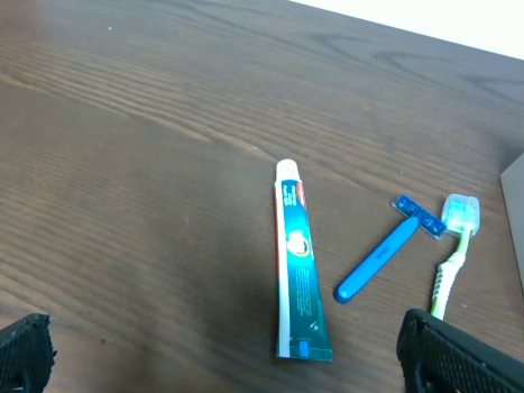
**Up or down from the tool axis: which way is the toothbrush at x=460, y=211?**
down

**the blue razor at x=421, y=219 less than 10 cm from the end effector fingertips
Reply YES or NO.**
NO

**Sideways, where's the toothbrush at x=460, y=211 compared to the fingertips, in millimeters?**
right by 189 mm

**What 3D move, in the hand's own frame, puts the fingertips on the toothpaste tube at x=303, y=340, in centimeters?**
right by 5.0 cm, then down by 9.1 cm, then forward by 8.2 cm

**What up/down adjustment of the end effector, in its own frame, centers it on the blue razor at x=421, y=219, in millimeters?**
down by 62 mm

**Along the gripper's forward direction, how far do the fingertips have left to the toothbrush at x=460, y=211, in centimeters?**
17.9 cm

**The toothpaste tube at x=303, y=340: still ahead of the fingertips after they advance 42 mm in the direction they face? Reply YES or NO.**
YES

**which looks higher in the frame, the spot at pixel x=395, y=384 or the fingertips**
the fingertips

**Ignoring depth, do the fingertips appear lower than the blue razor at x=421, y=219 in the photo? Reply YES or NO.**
YES

